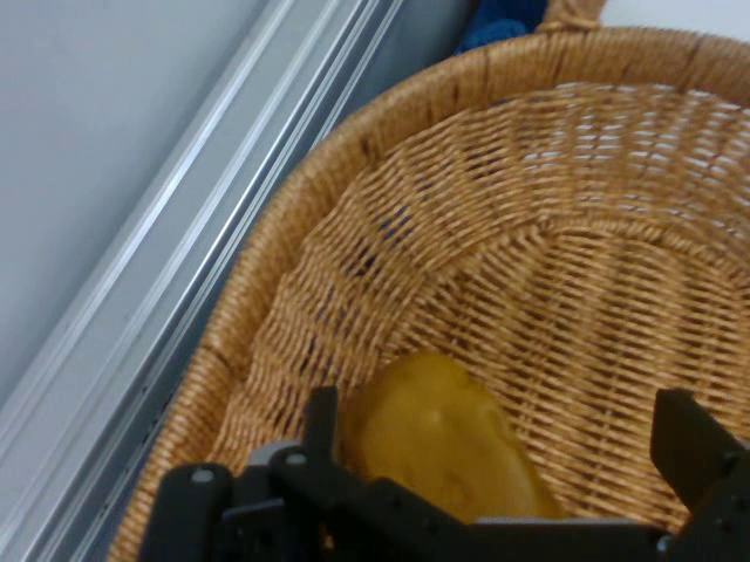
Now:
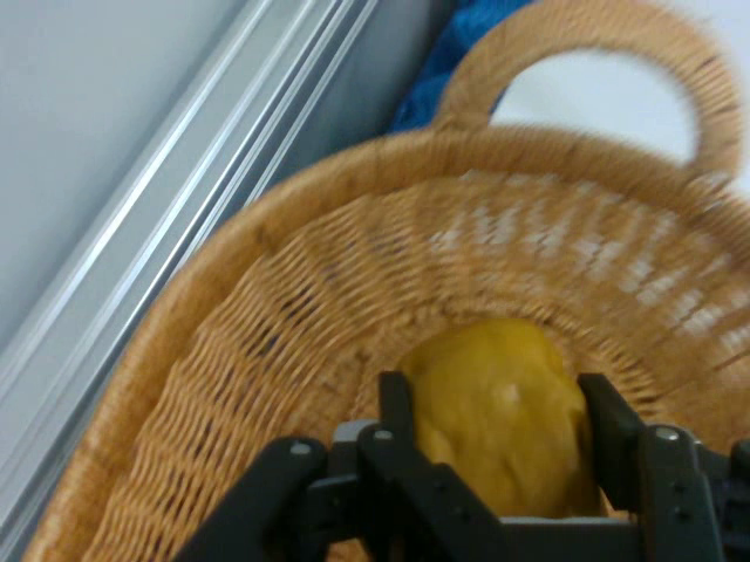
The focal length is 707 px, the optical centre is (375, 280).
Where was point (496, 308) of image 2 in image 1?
[600, 228]
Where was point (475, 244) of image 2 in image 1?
[576, 162]
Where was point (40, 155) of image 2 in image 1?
[119, 88]
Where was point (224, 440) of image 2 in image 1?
[328, 358]
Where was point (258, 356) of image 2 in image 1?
[357, 276]
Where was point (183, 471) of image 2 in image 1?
[291, 385]
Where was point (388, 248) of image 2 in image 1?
[487, 166]
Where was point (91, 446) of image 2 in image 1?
[215, 345]
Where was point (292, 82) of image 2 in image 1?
[359, 20]
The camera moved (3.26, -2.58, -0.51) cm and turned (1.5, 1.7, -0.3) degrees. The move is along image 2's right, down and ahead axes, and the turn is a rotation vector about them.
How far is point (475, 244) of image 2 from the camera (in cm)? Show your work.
Match in image 1: (576, 162)
Lens distortion: small
Corrected for the turn = (576, 162) rotated by (-1.5, -1.7, 0.3) degrees = (553, 183)
Parallax in x = 553 − 475 = 78 px
Pixels from centre = 553 − 375 = 178 px
Depth = (focal length × move right − pixels from centre × move ahead) / parallax = (707 × 3.26 − 178 × (-0.51)) / 78 = (2304.82 − (-90.78)) / 78 = 2395.6 / 78 = 30.7 cm
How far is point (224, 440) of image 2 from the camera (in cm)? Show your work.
Match in image 1: (328, 358)
Lens distortion: small
Corrected for the turn = (328, 358) rotated by (-1.5, -1.7, 0.3) degrees = (306, 377)
Parallax in x = 306 − 224 = 82 px
Pixels from centre = 306 − 375 = -69 px
Depth = (focal length × move right − pixels from centre × move ahead) / parallax = (707 × 3.26 − (-69) × (-0.51)) / 82 = (2304.82 − 35.19) / 82 = 2269.63 / 82 = 27.7 cm
